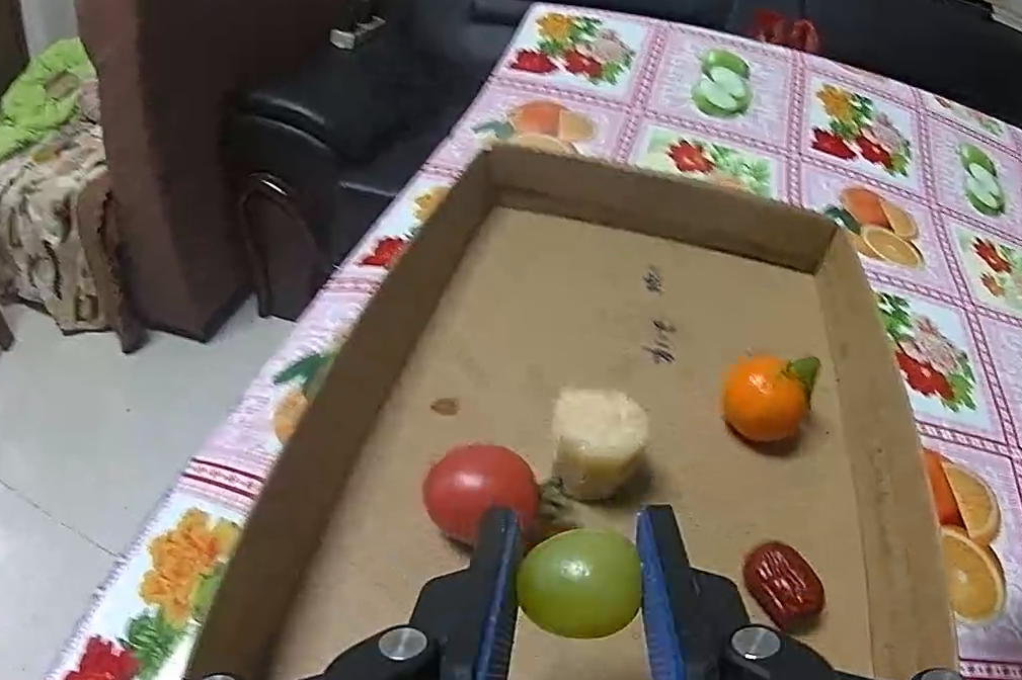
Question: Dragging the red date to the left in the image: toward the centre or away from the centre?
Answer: Toward the centre.

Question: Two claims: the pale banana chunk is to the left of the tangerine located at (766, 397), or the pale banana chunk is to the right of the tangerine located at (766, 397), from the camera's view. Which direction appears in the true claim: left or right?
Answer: Left.

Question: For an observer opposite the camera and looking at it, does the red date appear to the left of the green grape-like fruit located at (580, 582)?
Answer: Yes.

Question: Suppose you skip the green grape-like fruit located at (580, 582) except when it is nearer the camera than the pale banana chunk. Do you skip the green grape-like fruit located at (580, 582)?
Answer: No.

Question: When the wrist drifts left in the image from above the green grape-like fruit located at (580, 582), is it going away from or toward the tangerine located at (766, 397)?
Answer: Away from.

